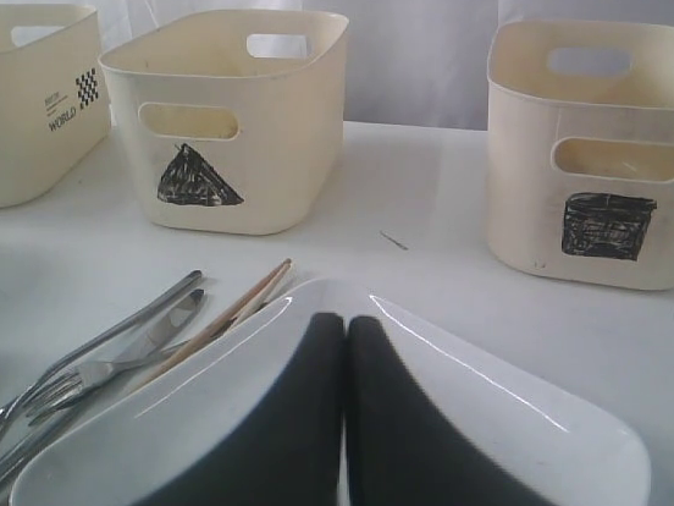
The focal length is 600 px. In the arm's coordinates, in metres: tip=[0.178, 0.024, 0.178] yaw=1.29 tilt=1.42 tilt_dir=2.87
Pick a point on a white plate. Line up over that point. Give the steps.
White plate: pixel (506, 413)
Going straight down, the gripper lands: below the picture
Error right in the picture: about 0.080 m
Error up in the picture: about 0.147 m
Picture right, in the arm's axes = (cos(yaw), sin(yaw)) = (cos(1.29), sin(1.29)) = (0.277, 0.961)
Picture up, in the arm's axes = (-sin(yaw), cos(yaw)) = (-0.961, 0.277)
Move = error right * picture right + error up * picture up = 0.080 * (0.277, 0.961) + 0.147 * (-0.961, 0.277) = (-0.119, 0.118) m
Goal = tip + move = (0.178, 0.024) + (-0.119, 0.118) = (0.059, 0.142) m
Distance to move = sqrt((-0.119)^2 + 0.118^2) = 0.168 m
Lined up to begin with (within 0.02 m)? 0.168 >= 0.02, so no
